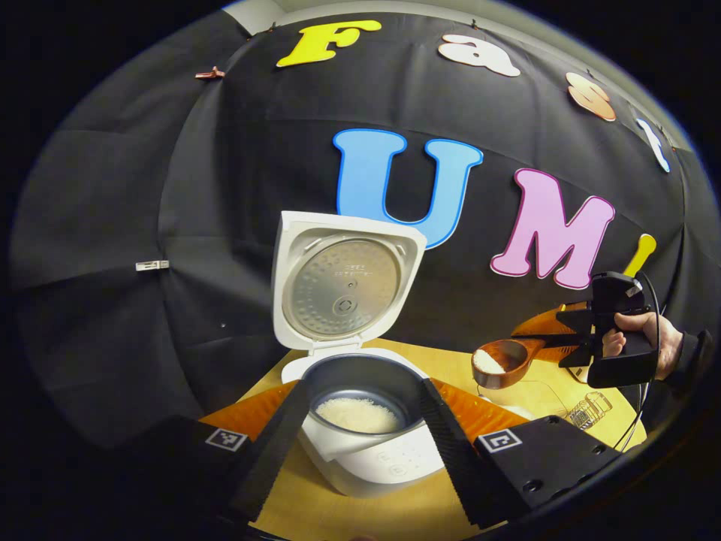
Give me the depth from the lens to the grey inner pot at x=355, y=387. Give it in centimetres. 41.9
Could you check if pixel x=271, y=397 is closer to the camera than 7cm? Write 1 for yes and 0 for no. 0
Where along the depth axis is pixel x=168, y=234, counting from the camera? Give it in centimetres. 51.5
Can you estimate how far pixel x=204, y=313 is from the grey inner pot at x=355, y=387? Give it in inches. 20.7
